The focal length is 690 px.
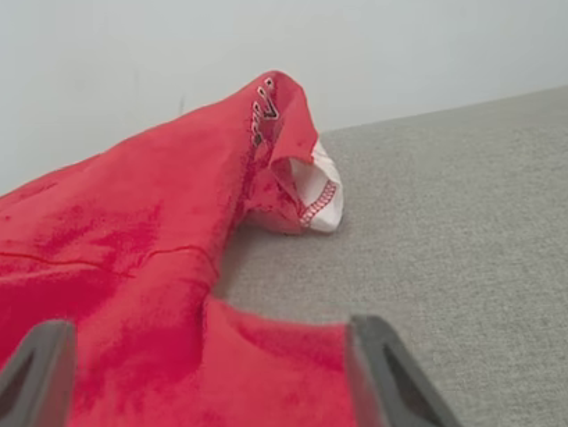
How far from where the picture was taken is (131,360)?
9.95 inches

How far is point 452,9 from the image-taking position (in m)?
0.620

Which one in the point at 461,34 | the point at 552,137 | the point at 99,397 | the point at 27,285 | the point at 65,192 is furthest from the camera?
the point at 461,34

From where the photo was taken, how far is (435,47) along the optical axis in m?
0.633

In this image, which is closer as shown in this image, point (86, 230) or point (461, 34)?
point (86, 230)

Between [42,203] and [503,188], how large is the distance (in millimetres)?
221

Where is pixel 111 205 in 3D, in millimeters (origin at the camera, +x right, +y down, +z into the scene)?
(-78, -4, 308)

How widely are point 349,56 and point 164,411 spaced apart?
0.462 metres

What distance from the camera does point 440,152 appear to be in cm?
40.5

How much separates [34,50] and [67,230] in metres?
0.402

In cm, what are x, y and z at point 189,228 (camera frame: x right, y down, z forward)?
(-4.1, 0.7, 29.7)

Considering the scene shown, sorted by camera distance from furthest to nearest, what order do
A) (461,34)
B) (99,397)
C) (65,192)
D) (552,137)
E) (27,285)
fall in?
(461,34) → (552,137) → (65,192) → (27,285) → (99,397)

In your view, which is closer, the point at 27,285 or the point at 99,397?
the point at 99,397

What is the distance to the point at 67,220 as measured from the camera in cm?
30.0

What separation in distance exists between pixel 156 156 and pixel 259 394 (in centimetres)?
14.3

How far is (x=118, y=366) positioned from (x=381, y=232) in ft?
0.466

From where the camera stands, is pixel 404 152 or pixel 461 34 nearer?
pixel 404 152

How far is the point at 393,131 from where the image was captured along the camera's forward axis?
1.507 ft

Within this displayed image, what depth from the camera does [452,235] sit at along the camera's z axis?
0.314 metres

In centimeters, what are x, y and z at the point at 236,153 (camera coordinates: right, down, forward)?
(-2.2, -2.7, 32.7)

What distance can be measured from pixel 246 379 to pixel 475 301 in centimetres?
9.8

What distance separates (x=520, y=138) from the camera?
0.404 metres

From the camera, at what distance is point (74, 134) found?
2.206 ft
